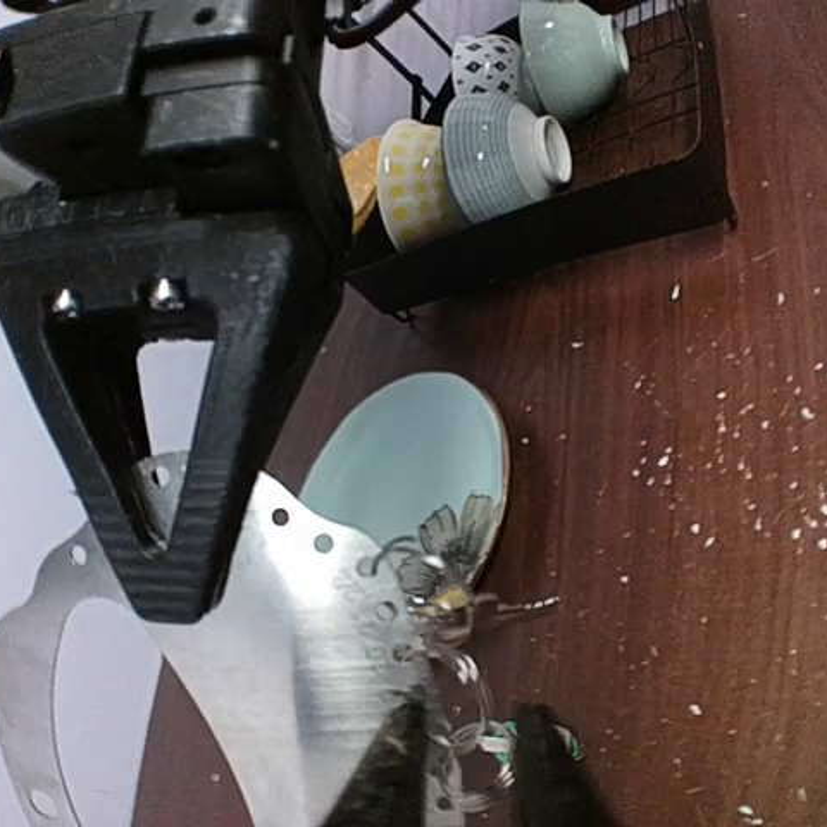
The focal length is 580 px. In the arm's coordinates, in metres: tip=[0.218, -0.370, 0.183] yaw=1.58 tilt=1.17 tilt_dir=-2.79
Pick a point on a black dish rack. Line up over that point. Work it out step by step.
Black dish rack: pixel (664, 167)
Going straight down, the gripper lands at: (728, 738)
Error right in the image ≈ 0.056 m (as if seen from straight overhead; perspective puts the point's pixel left of the landing spot)
Error up in the image ≈ 0.246 m
Image right, in the arm's axes = (cos(yaw), sin(yaw)) = (cos(1.58), sin(1.58)) = (-0.009, 1.000)
Image up, in the arm's axes = (-sin(yaw), cos(yaw)) = (-1.000, -0.009)
Move = error right × image right + error up × image up = 0.056 × (-0.009, 1.000) + 0.246 × (-1.000, -0.009) = (-0.247, 0.054) m
New position = tip + move = (0.218, -0.370) + (-0.247, 0.054) = (-0.029, -0.316) m
Distance to move = √((-0.247)² + 0.054²) = 0.253 m
Lined up to begin with (within 0.02 m)? 0.253 ≥ 0.02, so no
